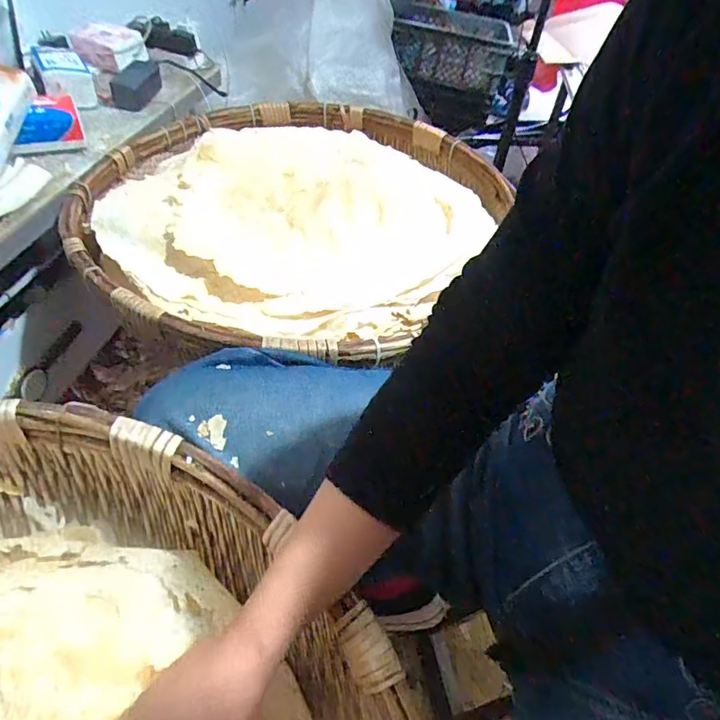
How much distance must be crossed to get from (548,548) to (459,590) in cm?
7.2

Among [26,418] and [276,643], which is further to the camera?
[26,418]

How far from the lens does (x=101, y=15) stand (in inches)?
39.78

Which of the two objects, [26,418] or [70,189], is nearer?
[26,418]

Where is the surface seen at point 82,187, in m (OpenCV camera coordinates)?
(-0.422, -0.263, 0.757)

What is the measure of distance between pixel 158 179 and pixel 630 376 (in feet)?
2.34

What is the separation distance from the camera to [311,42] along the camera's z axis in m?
1.45

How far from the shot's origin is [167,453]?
41.3cm

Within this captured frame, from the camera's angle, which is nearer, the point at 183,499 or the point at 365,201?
the point at 183,499

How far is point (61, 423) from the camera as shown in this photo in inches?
16.53

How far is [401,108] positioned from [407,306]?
138.4 centimetres

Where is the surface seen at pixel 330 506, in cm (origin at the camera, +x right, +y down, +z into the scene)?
(-2.0, 9.8, 33.2)

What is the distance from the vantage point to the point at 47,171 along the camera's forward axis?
0.76 meters

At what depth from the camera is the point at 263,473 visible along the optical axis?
43.6cm

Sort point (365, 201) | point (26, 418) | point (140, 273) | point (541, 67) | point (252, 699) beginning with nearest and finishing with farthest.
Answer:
point (252, 699), point (26, 418), point (140, 273), point (365, 201), point (541, 67)

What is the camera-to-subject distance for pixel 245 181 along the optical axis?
800mm

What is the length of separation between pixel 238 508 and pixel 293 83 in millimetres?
1572

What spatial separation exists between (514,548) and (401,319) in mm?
361

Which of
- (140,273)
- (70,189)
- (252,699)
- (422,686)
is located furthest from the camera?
(70,189)

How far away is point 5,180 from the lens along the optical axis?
71.3cm

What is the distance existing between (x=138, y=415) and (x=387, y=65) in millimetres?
1507

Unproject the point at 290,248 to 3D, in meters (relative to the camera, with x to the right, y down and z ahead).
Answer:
(-0.106, -0.168, 0.749)

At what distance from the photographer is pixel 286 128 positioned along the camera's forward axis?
3.130 feet
